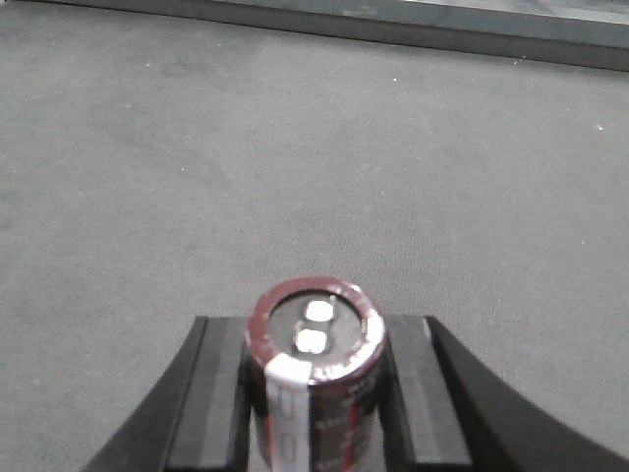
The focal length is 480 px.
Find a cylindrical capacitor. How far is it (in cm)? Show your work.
Location: (315, 336)
Endpoints: (251, 374), (378, 374)
Span in pixels = 378 - 251 = 127 px
True span ≈ 2.4 cm
Depth = focal length * true span / span in pixels = 480 * 2.4 / 127 = 9.1 cm
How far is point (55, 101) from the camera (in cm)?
71.9
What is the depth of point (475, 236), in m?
0.572
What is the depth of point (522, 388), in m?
0.418
